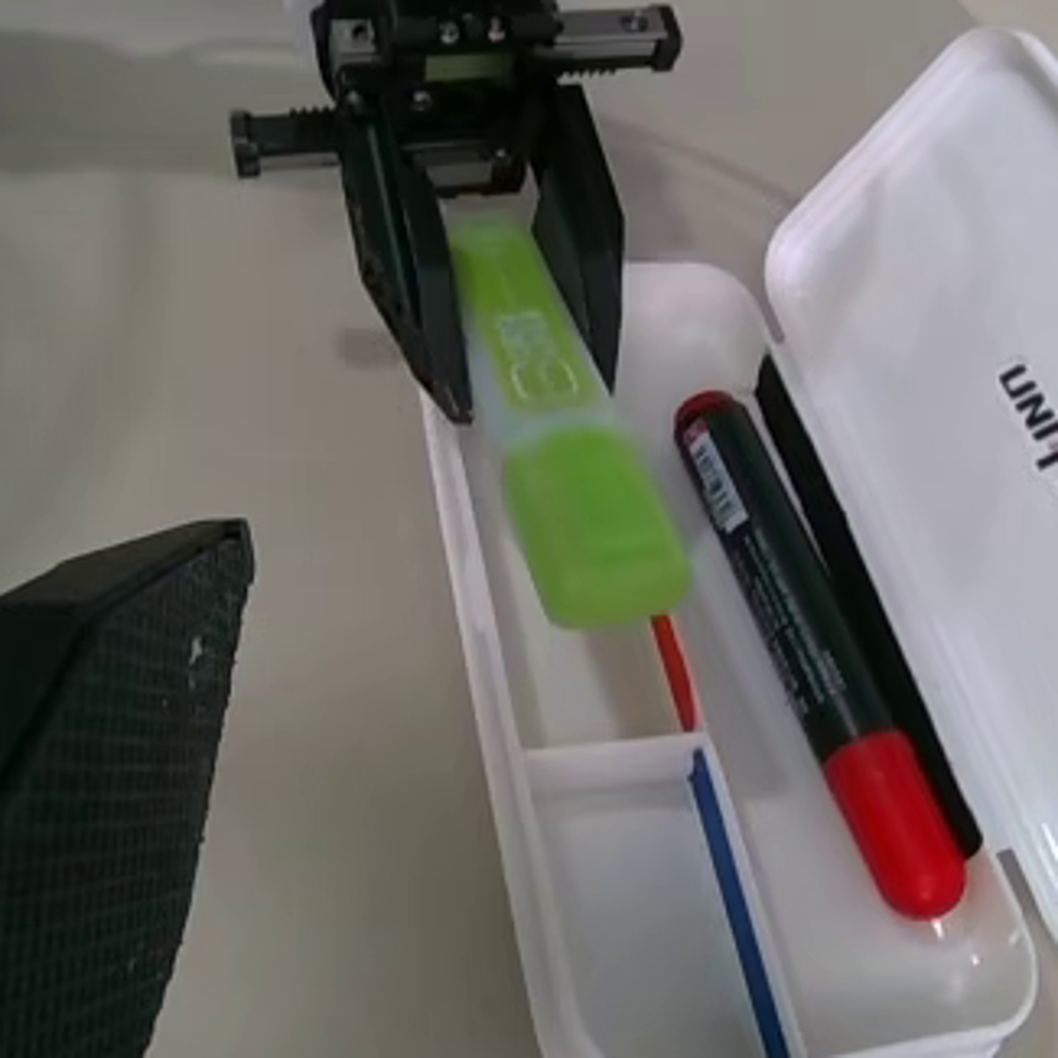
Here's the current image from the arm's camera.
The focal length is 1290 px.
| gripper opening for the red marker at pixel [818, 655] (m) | 0.018 |
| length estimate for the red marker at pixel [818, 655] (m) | 0.128 |
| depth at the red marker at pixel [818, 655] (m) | 0.266 |
